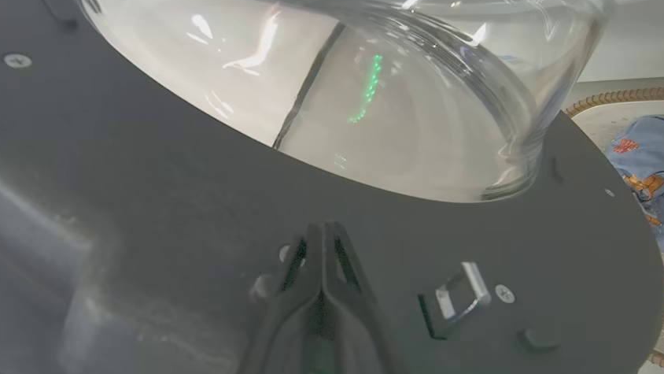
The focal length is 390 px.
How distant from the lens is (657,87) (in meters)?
0.359

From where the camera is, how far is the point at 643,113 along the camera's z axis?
0.392 metres

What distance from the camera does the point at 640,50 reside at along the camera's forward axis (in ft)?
1.326

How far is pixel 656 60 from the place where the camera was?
1.325 feet

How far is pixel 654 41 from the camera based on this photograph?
1.226 ft
